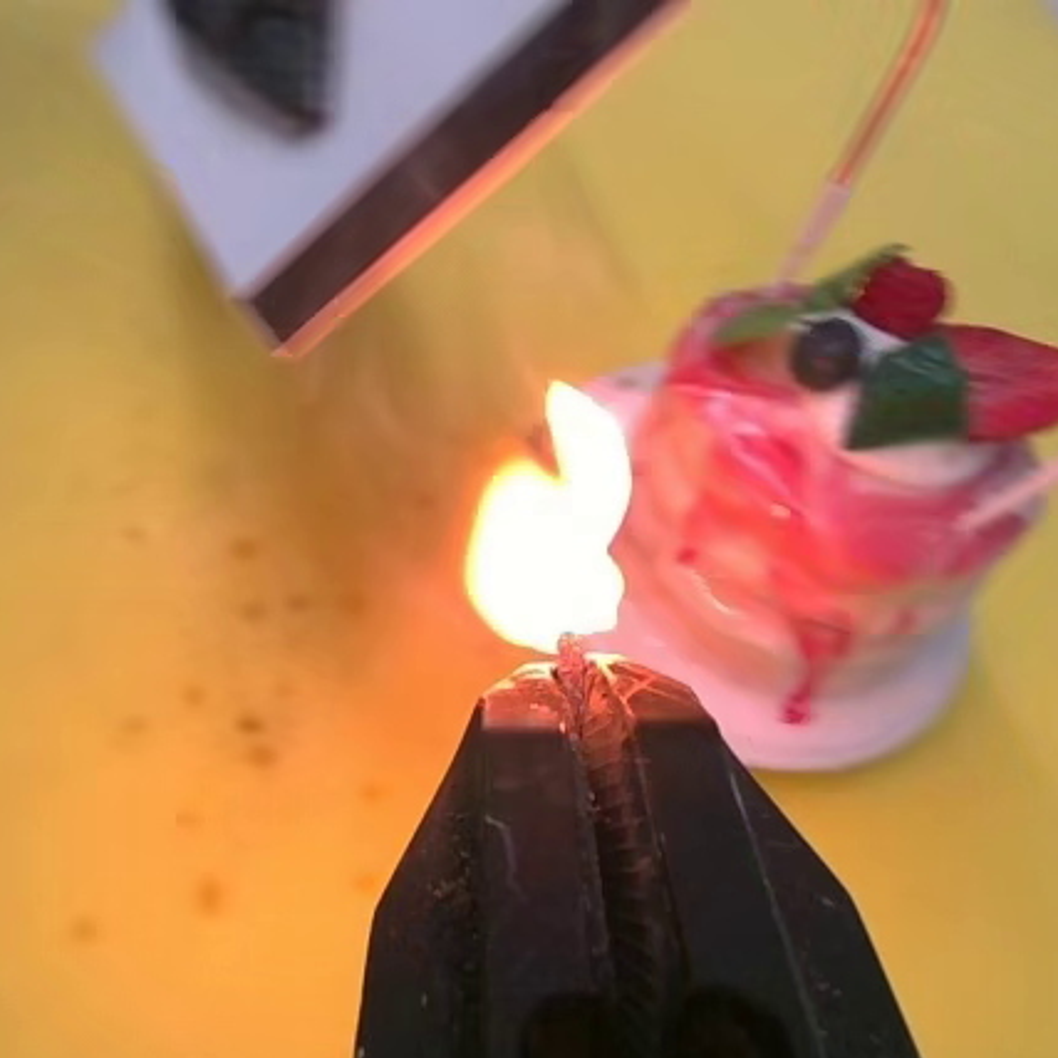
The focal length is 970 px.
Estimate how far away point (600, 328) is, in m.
0.304
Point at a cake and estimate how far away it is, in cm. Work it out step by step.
Position in the image: (821, 432)
Edge pixels: (718, 668), (943, 277)
Span in the image = sqrt((943 - 718)**2 + (668 - 277)**2) = 451 px
Physical span ~ 9.9 cm
Distance from the camera = focal length * physical span / span in the image = 970 * 9.9 / 451 = 21.3 cm
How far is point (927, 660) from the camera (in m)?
0.242
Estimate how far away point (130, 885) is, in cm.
20.2
